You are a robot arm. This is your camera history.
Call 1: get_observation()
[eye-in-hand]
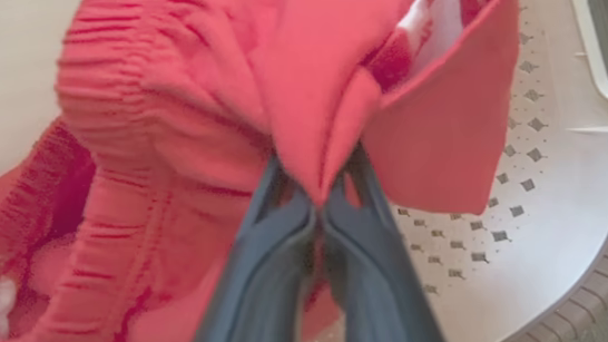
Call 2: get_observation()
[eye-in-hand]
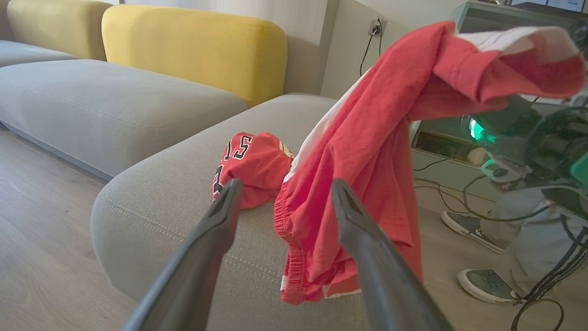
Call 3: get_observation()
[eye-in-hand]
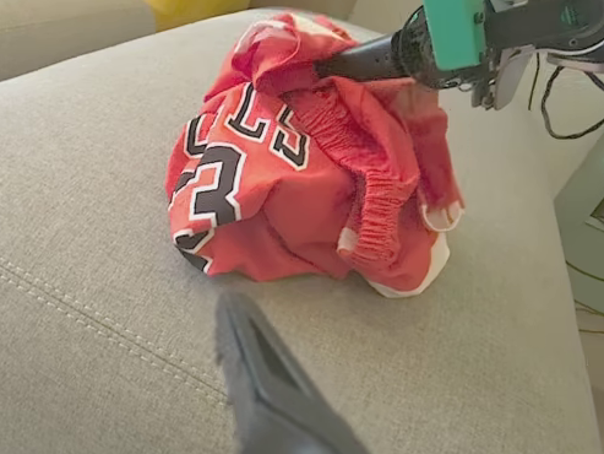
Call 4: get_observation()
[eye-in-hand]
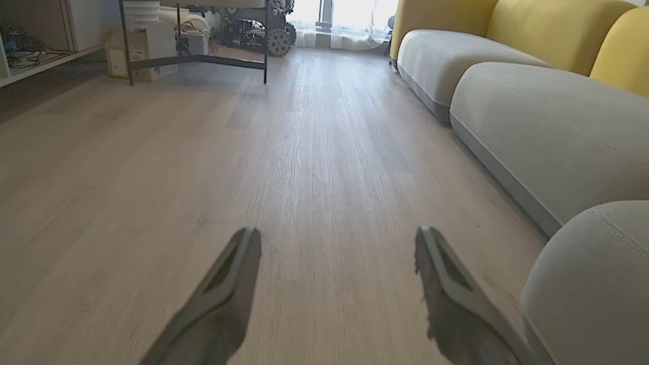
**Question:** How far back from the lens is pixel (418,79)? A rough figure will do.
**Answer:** 2208 millimeters.

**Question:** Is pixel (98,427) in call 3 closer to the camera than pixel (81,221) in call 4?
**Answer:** Yes.

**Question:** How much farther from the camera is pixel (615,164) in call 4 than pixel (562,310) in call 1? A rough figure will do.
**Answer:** 622 millimeters.

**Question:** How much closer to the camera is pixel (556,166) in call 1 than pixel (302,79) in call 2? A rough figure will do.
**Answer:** 1062 millimeters.

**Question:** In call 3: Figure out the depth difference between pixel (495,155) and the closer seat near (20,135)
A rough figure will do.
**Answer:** 317 millimeters.

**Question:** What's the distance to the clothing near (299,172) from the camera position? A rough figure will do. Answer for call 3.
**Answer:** 336 millimeters.

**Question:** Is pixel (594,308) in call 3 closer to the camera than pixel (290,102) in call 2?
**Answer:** No.

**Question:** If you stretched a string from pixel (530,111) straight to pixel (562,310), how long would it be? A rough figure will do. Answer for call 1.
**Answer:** 80 millimeters.

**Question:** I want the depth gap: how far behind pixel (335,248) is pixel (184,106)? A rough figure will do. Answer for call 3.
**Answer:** 152 millimeters.

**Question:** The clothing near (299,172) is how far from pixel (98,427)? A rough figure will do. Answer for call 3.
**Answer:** 174 millimeters.

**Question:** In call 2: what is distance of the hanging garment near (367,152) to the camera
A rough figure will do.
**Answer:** 142 millimeters.

